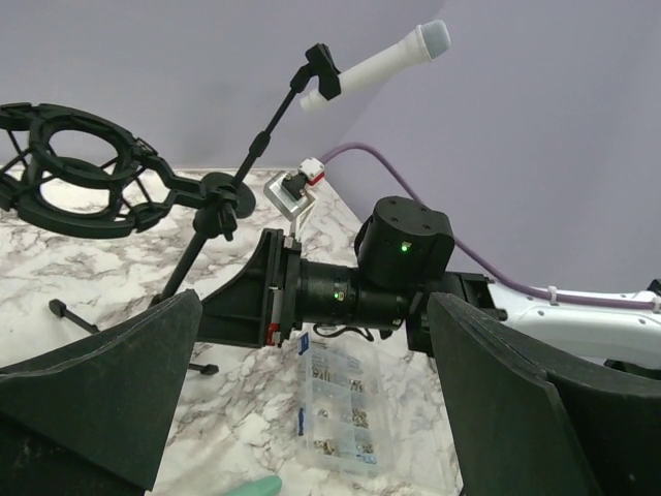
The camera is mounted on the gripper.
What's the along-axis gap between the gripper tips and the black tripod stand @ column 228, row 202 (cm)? 13.6 cm forward.
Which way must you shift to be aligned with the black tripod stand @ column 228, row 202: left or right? The answer is left.
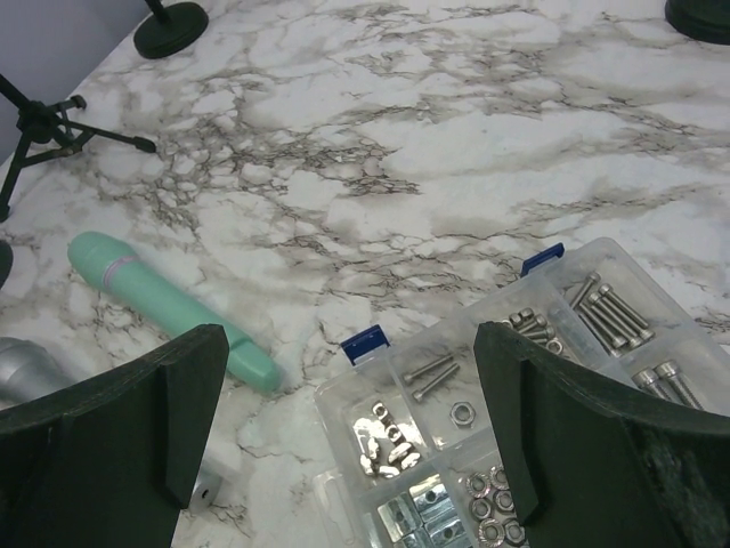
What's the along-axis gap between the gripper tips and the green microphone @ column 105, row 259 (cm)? 16.4 cm forward.
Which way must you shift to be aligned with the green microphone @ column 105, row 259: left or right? The answer is left.
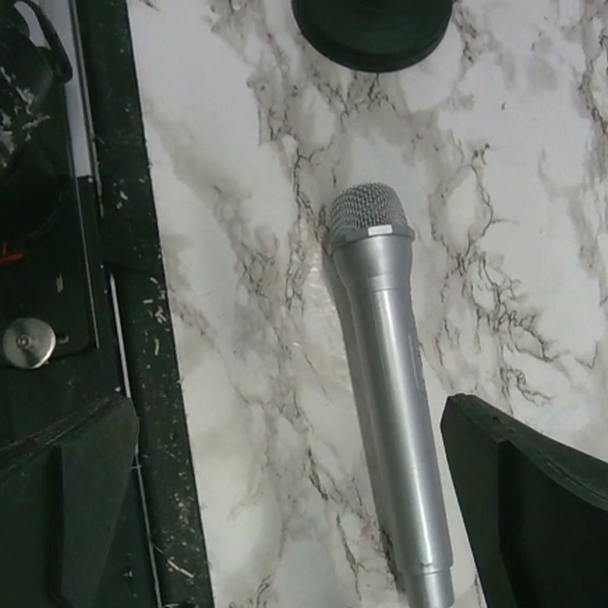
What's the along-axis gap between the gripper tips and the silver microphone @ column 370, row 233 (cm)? 15.0 cm forward.
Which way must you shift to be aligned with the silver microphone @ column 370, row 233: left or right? The answer is right.
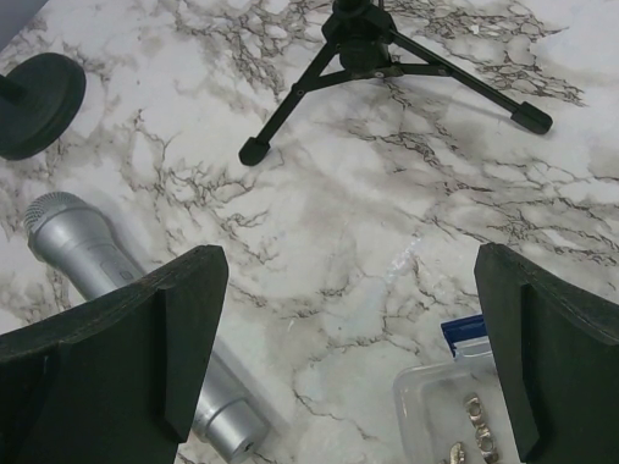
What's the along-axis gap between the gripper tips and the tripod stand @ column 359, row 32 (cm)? 16.3 cm forward.
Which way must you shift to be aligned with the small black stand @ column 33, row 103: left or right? The answer is left.
